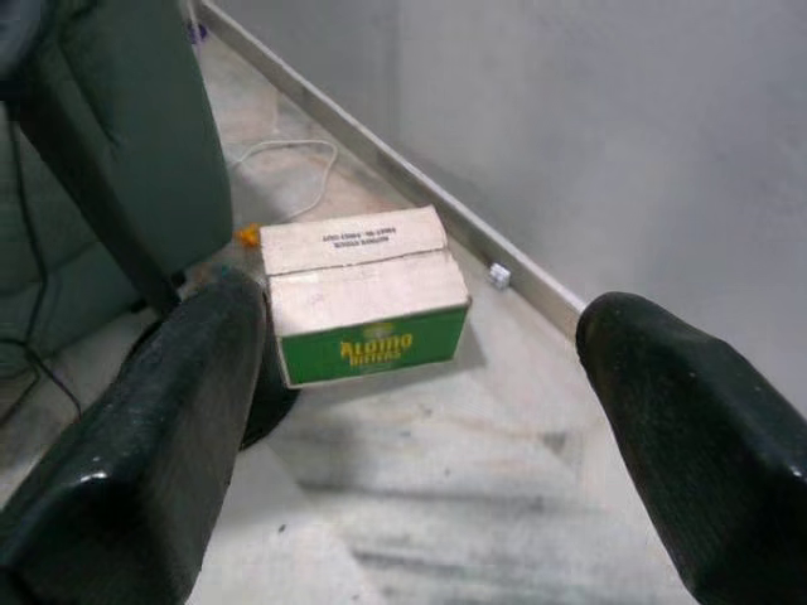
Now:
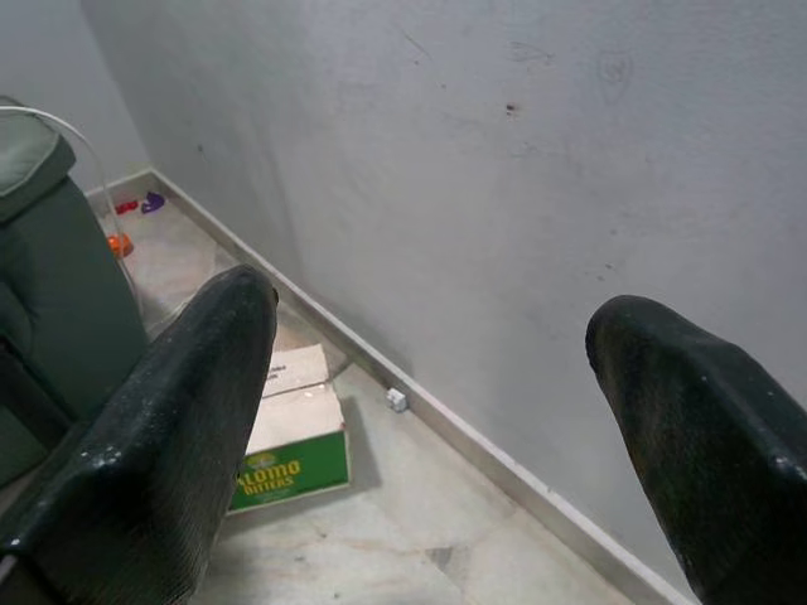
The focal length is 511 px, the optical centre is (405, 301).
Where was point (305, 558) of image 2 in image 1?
[411, 433]
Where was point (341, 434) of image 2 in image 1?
[465, 307]
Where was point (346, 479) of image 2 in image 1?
[451, 356]
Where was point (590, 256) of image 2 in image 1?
out of view
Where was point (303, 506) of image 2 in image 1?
[404, 380]
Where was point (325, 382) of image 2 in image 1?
[444, 249]
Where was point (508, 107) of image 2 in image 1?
out of view
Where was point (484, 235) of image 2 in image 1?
[734, 77]
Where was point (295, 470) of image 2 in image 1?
[407, 343]
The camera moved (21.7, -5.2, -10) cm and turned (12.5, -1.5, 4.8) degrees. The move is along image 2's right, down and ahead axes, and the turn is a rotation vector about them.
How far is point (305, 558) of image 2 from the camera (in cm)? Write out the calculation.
Same point in image 1: (411, 433)
Lens distortion: small
With the camera's turn undone = (411, 433) rotated by (-12.5, 1.5, -4.8) degrees = (442, 560)
Parallax in x = 442 - 305 = 137 px
Pixels from centre = 442 - 405 = 37 px
Depth = (focal length * move right - pixels from centre * move ahead) / parallax = (511 * 21.7 - 37 * (-10)) / 137 = (11088.7 - (-370)) / 137 = 11458.7 / 137 = 83.6 cm
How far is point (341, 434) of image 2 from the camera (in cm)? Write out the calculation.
Same point in image 1: (465, 307)
Lens distortion: small
With the camera's turn undone = (465, 307) rotated by (-12.5, 1.5, -4.8) degrees = (485, 415)
Parallax in x = 485 - 341 = 144 px
Pixels from centre = 485 - 405 = 80 px
Depth = (focal length * move right - pixels from centre * move ahead) / parallax = (511 * 21.7 - 80 * (-10)) / 144 = (11088.7 - (-800)) / 144 = 11888.7 / 144 = 82.6 cm
